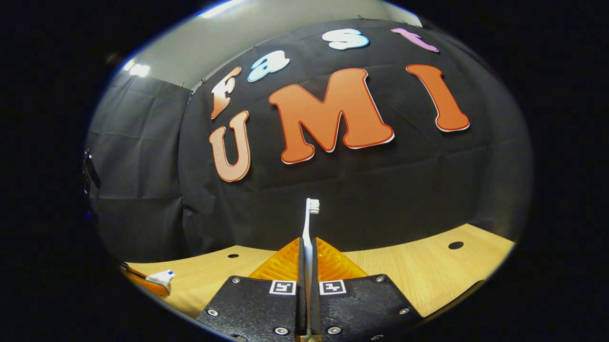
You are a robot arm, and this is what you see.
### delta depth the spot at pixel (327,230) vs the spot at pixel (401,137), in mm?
approx. 129mm

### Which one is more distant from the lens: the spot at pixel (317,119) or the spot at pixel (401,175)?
the spot at pixel (317,119)

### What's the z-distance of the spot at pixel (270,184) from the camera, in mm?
approx. 570mm

